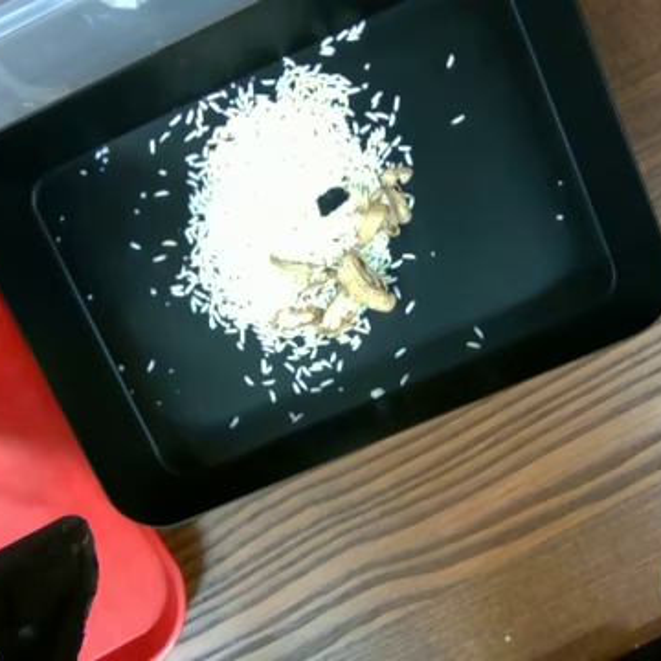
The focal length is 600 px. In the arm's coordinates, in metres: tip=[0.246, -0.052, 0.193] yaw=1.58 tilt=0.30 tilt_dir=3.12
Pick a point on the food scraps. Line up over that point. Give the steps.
Food scraps: pixel (285, 221)
Going straight down, the gripper lands at: (378, 347)
Offset right in the image ≈ -0.044 m
Offset up in the image ≈ 0.061 m
Image right, in the arm's axes = (cos(yaw), sin(yaw)) = (cos(1.58), sin(1.58)) = (-0.009, 1.000)
Image up, in the arm's axes = (-sin(yaw), cos(yaw)) = (-1.000, -0.009)
Move = offset right × image right + offset up × image up = -0.044 × (-0.009, 1.000) + 0.061 × (-1.000, -0.009) = (-0.061, -0.045) m
Goal = tip + move = (0.246, -0.052) + (-0.061, -0.045) = (0.185, -0.097) m
Length of the move = √((-0.061)² + (-0.045)²) = 0.076 m
Already lined up (within 0.02 m)? 0.076 ≥ 0.02, so no
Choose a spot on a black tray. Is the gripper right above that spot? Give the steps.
Black tray: pixel (533, 111)
Going straight down, the gripper lands at: (378, 347)
Offset right in the image ≈ 0.071 m
Offset up in the image ≈ 0.111 m
Image right, in the arm's axes = (cos(yaw), sin(yaw)) = (cos(1.58), sin(1.58)) = (-0.009, 1.000)
Image up, in the arm's axes = (-sin(yaw), cos(yaw)) = (-1.000, -0.009)
Move = offset right × image right + offset up × image up = 0.071 × (-0.009, 1.000) + 0.111 × (-1.000, -0.009) = (-0.112, 0.070) m
Goal = tip + move = (0.246, -0.052) + (-0.112, 0.070) = (0.134, 0.018) m
Length of the move = √((-0.112)² + 0.070²) = 0.132 m
Lined up (within 0.02 m)? 0.132 ≥ 0.02, so no
